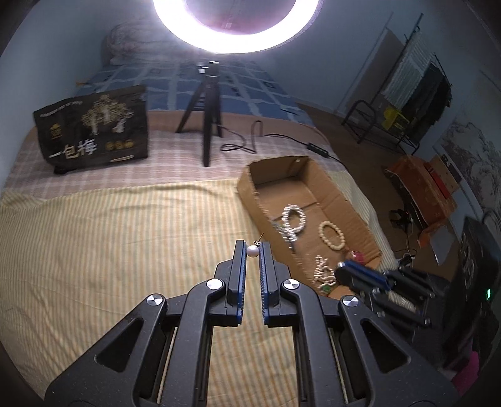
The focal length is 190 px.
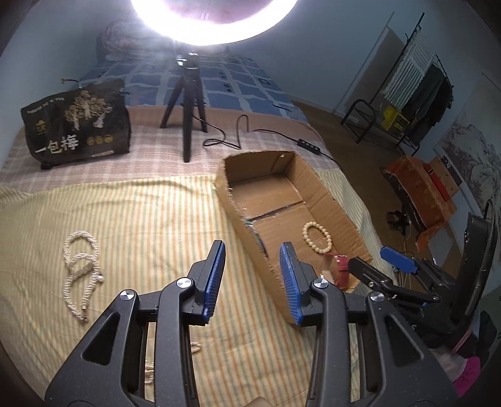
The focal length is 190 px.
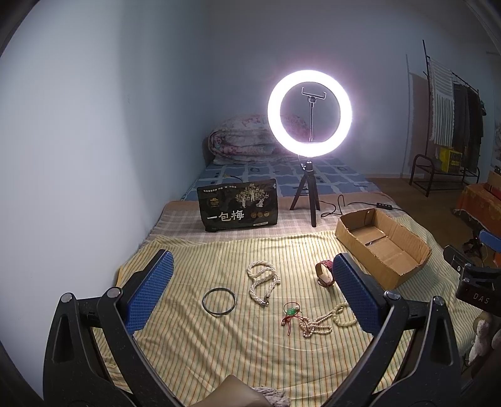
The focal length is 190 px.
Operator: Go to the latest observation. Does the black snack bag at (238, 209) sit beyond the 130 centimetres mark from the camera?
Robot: no
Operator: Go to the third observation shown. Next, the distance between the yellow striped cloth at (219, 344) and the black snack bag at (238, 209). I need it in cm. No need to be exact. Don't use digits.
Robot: thirty-nine centimetres
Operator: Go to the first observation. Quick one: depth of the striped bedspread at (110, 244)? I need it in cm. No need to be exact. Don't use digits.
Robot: twenty-two centimetres
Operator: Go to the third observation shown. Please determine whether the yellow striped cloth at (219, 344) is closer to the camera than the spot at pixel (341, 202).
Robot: yes
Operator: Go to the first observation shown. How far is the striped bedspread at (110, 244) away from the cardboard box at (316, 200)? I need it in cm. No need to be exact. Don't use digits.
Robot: thirty-nine centimetres
